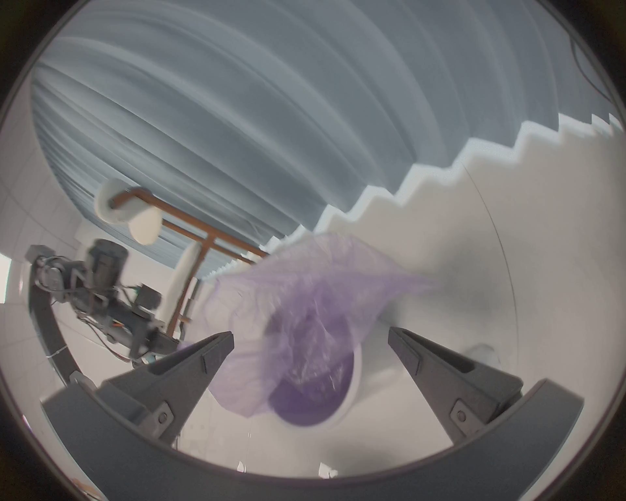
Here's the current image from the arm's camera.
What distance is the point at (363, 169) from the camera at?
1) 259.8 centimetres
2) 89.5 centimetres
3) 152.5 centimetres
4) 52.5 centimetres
4
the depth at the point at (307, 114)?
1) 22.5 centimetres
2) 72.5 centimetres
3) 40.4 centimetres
3
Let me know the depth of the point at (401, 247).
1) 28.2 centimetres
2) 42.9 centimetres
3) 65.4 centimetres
2
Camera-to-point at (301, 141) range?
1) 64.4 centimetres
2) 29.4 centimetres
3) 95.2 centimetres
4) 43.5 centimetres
4
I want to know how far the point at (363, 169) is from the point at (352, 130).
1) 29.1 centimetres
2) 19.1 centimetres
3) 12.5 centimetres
2
